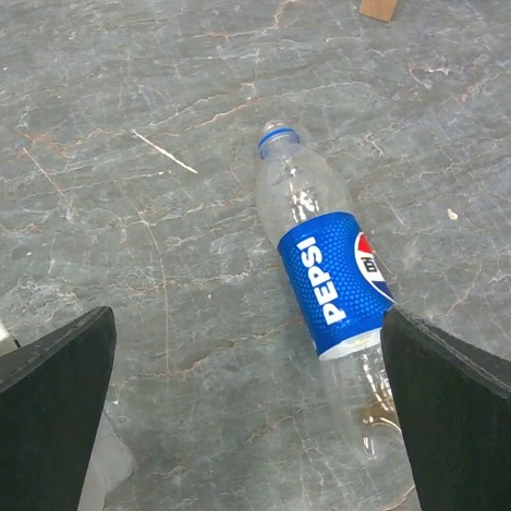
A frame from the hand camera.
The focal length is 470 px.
axial distance tip to the blue-labelled bottle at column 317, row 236 - 4.3 inches.
the blue-labelled bottle lateral offset from jaws - Right by 1.6 inches.
